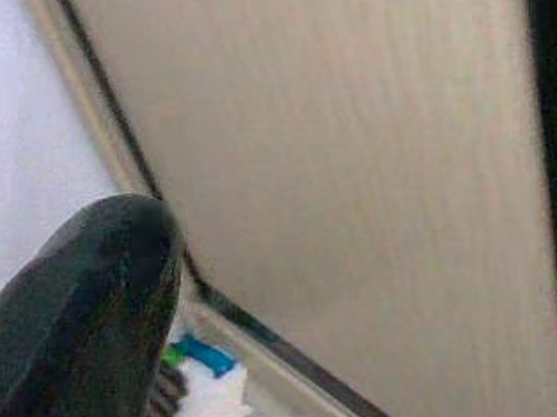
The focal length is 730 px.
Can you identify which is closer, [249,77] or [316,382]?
[249,77]

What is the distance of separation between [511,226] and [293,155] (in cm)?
26.6

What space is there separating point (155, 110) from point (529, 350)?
1.952 feet

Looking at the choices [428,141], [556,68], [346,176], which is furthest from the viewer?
[346,176]

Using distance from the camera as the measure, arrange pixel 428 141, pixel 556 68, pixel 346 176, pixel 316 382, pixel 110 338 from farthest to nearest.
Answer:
1. pixel 316 382
2. pixel 346 176
3. pixel 428 141
4. pixel 556 68
5. pixel 110 338

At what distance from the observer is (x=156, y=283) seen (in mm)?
91

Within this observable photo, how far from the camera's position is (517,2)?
38.1 centimetres

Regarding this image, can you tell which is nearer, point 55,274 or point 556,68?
point 55,274

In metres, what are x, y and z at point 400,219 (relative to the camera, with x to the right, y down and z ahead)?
(0.103, 0.009, 0.605)

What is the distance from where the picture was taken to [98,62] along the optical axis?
3.463 ft

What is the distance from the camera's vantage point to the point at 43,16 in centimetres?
103.7

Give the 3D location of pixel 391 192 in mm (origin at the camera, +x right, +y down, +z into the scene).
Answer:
(94, -13, 592)

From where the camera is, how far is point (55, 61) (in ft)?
3.564

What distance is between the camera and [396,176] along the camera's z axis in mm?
575

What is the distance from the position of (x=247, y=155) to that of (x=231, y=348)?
51.1 centimetres

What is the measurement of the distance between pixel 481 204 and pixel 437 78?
0.097 meters

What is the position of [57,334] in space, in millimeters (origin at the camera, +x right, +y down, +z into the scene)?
(-20, 11, 69)

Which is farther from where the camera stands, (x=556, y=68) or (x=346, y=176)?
(x=346, y=176)

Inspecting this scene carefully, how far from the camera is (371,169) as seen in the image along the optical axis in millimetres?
599

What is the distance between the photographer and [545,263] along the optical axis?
47.8 centimetres

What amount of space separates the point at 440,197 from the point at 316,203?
19.7cm

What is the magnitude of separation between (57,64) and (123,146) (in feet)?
0.487

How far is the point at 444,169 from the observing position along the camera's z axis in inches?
20.25
